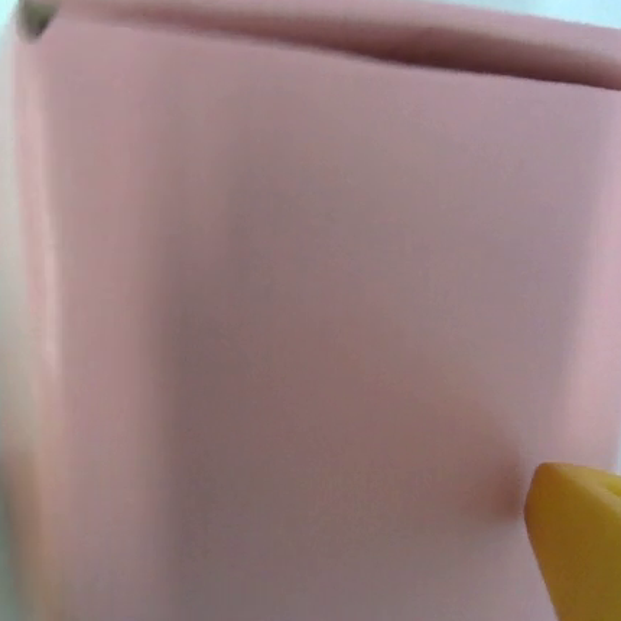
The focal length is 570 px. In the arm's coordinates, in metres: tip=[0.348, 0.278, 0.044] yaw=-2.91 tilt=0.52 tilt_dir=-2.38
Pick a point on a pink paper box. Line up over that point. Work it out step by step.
Pink paper box: pixel (322, 298)
Spot straight below the gripper: (258, 495)
Error right in the image ≈ 0.008 m
Error up in the image ≈ 0.033 m
Image right, in the arm's axes = (cos(yaw), sin(yaw)) = (cos(-2.91), sin(-2.91)) = (-0.973, -0.230)
Image up, in the arm's axes = (-sin(yaw), cos(yaw)) = (0.230, -0.973)
Move = error right × image right + error up × image up = 0.008 × (-0.973, -0.230) + 0.033 × (0.230, -0.973) = (0.000, -0.034) m
Target = tip + move = (0.348, 0.278) + (0.000, -0.034) = (0.348, 0.244) m
Length of the move = √(0.000² + (-0.034)²) = 0.034 m
Lined up before the move (within 0.02 m)? 0.034 ≥ 0.02, so no
